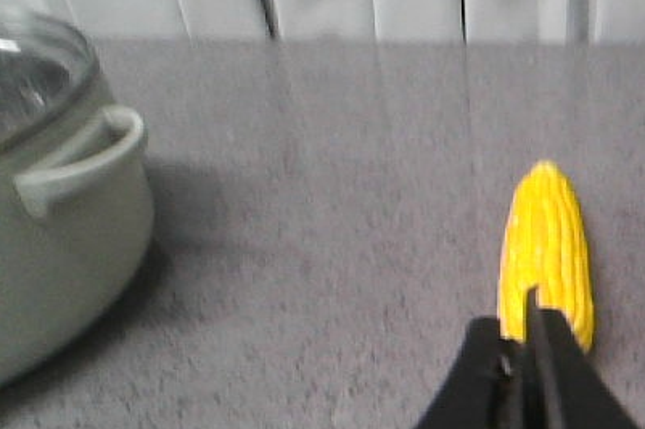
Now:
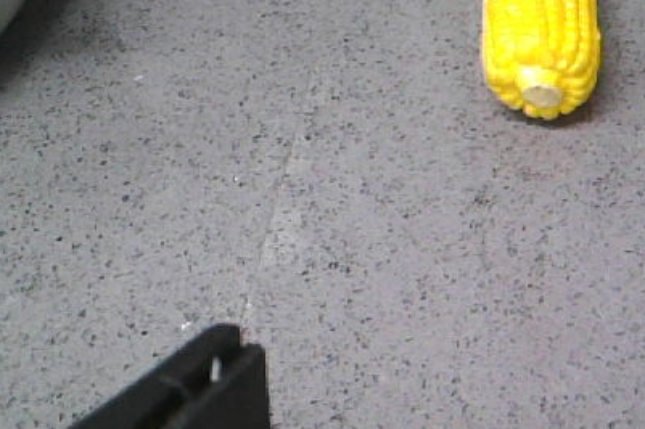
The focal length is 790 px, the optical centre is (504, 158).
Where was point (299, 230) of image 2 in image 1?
out of view
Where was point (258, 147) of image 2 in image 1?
[308, 400]
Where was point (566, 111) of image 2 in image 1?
hidden
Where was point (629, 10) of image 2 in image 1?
[618, 287]
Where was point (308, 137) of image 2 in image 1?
[350, 391]
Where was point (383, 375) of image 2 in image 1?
out of view
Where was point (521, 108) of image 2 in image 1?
hidden
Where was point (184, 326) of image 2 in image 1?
out of view
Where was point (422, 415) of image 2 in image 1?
out of view
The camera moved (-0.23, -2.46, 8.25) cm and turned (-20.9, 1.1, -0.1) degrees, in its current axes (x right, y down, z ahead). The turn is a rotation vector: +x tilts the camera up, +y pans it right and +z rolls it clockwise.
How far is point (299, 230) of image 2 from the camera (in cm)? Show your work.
In image 1: out of view, so can't triangulate
Depth by eye ≈ 31.8 cm
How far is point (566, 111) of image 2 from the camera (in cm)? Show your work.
In image 1: hidden, so can't triangulate
Depth by eye ≈ 34.0 cm
